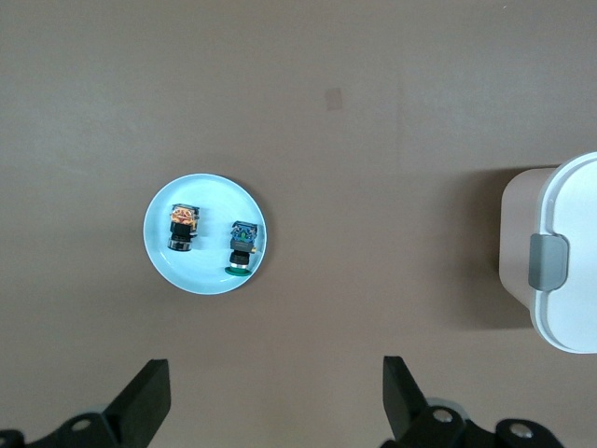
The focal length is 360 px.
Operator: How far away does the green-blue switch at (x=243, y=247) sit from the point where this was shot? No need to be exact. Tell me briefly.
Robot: 53 cm or so.
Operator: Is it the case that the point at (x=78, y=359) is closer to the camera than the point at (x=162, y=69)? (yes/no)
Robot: No
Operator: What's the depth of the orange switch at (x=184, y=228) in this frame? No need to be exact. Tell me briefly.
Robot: About 52 cm.
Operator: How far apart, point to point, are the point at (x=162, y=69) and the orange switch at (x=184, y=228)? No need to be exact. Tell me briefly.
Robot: Around 23 cm.
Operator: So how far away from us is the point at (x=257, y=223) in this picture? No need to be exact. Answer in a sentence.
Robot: I'd say 55 cm.
